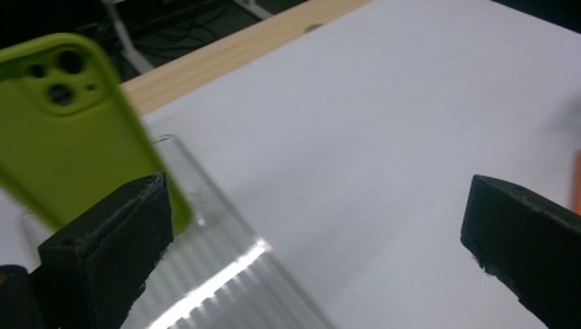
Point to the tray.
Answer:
[226, 281]

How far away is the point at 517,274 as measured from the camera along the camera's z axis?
0.07 m

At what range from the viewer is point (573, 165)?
0.28 m

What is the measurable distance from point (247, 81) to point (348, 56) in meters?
0.14

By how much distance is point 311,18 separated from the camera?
46.1 centimetres

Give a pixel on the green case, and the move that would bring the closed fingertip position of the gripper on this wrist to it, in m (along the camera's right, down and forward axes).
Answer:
(65, 129), offset (-0.131, -0.025, 0.046)

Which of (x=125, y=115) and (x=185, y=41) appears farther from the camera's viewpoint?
(x=185, y=41)

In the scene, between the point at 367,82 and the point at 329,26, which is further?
the point at 329,26

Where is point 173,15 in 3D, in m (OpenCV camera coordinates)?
(-0.677, -0.866, 1.723)

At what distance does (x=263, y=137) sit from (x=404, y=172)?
0.14 meters

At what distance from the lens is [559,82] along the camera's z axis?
1.148ft

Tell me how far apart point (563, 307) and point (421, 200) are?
204mm

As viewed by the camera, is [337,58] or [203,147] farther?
[337,58]

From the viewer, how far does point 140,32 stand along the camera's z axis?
1.62m

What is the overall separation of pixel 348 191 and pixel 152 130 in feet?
0.68

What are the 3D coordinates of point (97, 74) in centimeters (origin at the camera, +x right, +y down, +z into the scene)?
(-10.1, -4.7, 15.6)

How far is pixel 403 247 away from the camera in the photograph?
0.23 meters

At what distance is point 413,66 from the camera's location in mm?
368

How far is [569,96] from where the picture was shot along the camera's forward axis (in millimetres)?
336
